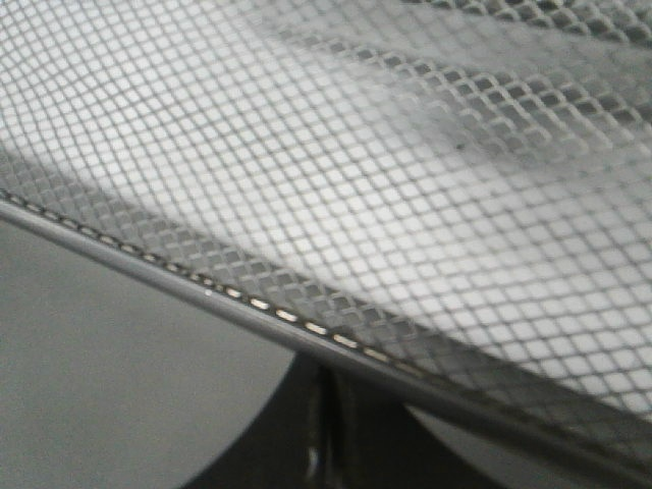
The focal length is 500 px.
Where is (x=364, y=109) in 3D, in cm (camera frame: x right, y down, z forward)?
(1.5, -4.5, 18.2)

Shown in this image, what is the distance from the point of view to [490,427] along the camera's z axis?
0.127m

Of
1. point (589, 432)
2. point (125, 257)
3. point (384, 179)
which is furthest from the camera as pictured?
point (384, 179)

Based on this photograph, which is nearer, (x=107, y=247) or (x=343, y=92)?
(x=107, y=247)

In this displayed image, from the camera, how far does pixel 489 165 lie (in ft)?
0.552

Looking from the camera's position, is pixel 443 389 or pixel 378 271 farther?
pixel 378 271

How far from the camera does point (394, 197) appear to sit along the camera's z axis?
17.4cm

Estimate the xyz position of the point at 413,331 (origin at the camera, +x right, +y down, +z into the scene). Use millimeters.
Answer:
(28, 30, 153)

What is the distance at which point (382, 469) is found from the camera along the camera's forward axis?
2.50 inches

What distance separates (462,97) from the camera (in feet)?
0.571

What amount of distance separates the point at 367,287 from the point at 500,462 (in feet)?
0.220

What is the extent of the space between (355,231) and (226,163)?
0.057 meters

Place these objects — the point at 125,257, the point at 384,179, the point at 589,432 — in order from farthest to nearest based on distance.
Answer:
the point at 384,179 → the point at 125,257 → the point at 589,432

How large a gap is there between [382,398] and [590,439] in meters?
0.074

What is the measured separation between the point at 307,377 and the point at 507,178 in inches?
4.25

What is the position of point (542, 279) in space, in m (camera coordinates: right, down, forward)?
(0.069, 0.015, 0.158)

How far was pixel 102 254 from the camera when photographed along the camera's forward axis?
156mm

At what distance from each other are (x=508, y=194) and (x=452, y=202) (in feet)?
0.058

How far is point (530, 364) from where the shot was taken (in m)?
0.150

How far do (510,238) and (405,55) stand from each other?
7.5cm

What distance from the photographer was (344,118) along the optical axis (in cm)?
18.3

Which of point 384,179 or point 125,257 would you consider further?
point 384,179

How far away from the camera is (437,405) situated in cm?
12.9
